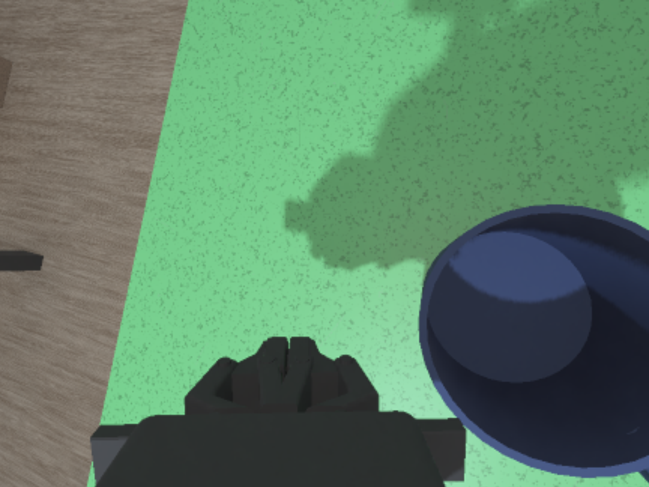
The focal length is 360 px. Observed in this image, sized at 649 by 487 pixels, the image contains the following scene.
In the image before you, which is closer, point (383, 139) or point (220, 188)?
point (383, 139)

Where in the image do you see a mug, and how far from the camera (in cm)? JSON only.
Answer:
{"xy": [568, 343], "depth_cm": 20.1}

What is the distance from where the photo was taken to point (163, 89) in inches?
55.50

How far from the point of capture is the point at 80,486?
1.42 metres

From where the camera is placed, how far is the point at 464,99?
0.22 metres

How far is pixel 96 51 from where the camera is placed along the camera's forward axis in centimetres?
151.7

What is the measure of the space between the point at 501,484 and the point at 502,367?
0.07m

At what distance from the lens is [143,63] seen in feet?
4.74

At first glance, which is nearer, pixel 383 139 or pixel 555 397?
pixel 555 397

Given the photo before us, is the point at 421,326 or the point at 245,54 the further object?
the point at 245,54

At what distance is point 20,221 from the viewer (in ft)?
5.21

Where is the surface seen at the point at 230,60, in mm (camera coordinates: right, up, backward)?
(-74, 142, -270)

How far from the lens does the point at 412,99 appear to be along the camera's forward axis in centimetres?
23.2

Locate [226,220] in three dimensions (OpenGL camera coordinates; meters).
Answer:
(-0.074, 0.018, -0.265)

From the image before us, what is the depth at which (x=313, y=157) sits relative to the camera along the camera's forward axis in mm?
249

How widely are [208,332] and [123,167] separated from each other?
4.747ft

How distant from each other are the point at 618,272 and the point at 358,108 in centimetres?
16.8

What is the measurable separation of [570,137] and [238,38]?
238mm
